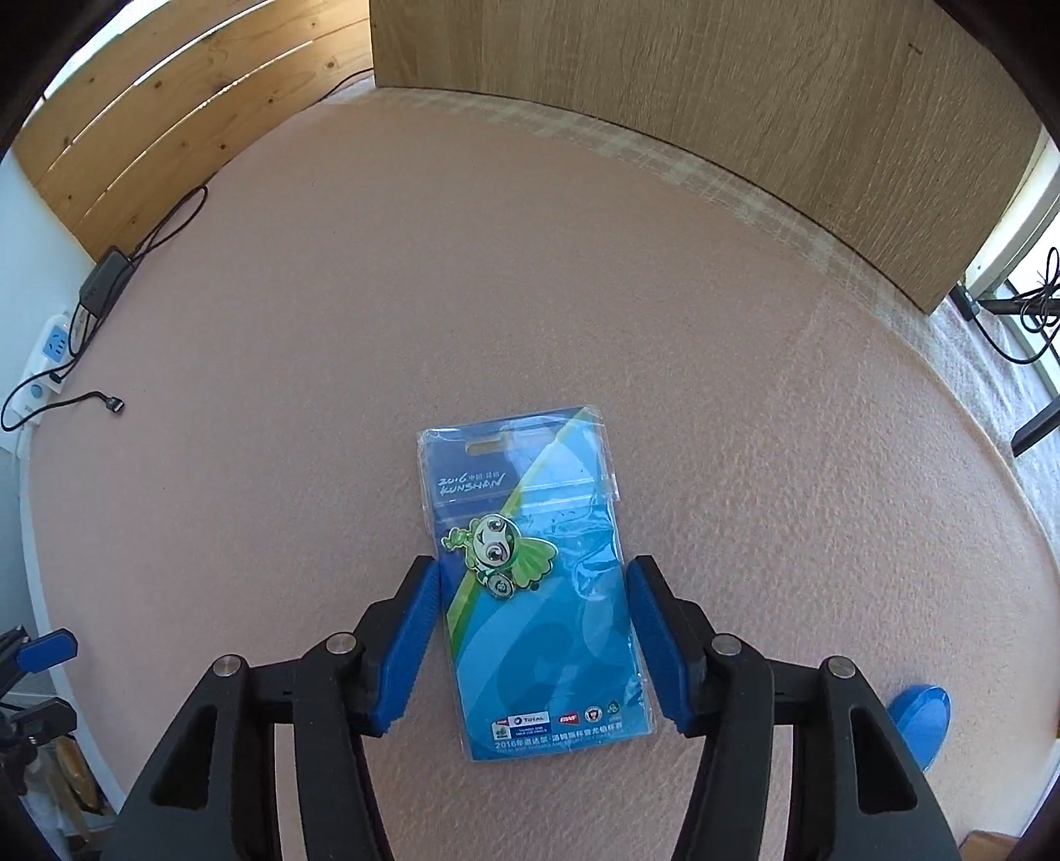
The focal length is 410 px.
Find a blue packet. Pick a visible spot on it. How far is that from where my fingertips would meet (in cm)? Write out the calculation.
Where the fingertips would meet: pixel (535, 572), depth ≈ 12.9 cm
Blue packet: pixel (521, 495), depth ≈ 11.8 cm
Forward = object depth − fingertip depth = 11.8 − 12.9 = -1.1 cm
Right of the fingertips ≈ -0.4 cm
Down from the fingertips ≈ -2.6 cm
Distance = √(forward² + right² + down²) = √((-1.1)² + (-0.4)² + (-2.6)²) = 2.9 cm
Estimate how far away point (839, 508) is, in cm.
12.9
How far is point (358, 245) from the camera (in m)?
0.188
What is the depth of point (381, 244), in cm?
18.6
